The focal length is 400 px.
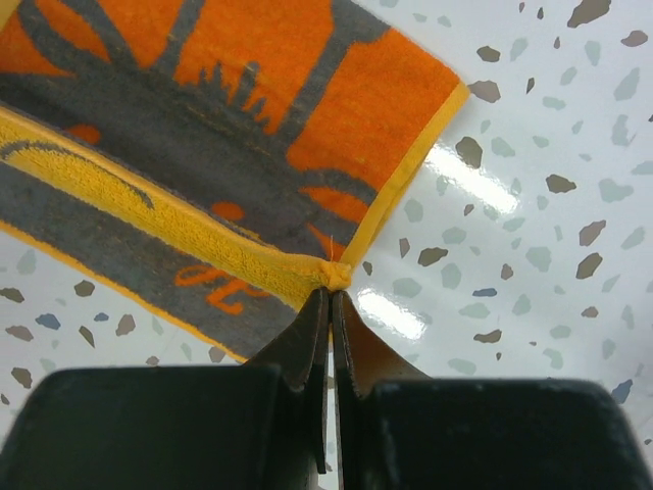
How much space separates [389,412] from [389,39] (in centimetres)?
24.1

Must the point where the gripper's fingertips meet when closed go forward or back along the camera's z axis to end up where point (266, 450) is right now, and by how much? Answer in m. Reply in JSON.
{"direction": "back", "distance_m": 0.115}

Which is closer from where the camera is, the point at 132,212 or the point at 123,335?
the point at 132,212

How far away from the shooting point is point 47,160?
0.554ft

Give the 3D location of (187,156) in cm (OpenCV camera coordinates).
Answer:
(-9.5, -6.1, 25.8)

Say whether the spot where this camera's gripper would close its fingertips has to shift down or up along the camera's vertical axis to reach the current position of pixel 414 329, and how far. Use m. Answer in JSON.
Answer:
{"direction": "down", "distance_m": 0.038}

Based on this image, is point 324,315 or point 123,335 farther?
point 123,335

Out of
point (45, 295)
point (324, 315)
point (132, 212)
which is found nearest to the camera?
point (324, 315)

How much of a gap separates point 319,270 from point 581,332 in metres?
0.222

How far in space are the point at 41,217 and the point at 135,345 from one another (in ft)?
0.365

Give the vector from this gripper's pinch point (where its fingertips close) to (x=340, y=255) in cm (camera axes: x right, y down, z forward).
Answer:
(0.5, -1.5, 11.6)

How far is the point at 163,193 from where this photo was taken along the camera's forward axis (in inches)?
6.44

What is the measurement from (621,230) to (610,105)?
3.15 inches

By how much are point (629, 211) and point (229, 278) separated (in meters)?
0.270

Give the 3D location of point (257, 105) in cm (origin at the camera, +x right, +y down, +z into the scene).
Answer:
(-4.8, -9.0, 24.8)

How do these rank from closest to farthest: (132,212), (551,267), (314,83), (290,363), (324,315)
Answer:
1. (290,363)
2. (324,315)
3. (132,212)
4. (314,83)
5. (551,267)

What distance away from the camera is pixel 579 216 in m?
0.260

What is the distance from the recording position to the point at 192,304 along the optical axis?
0.944 ft

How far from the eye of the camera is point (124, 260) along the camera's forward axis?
28.0 cm

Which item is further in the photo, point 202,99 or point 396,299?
point 396,299

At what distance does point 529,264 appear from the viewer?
0.270m

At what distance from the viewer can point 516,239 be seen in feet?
0.873

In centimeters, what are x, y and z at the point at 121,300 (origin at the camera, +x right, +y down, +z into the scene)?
(-15.6, 3.6, 29.2)

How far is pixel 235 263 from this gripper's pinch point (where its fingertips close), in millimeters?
47

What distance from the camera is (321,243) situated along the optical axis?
0.866 ft

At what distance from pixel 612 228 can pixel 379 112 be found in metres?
0.171

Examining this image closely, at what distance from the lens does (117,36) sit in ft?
0.786
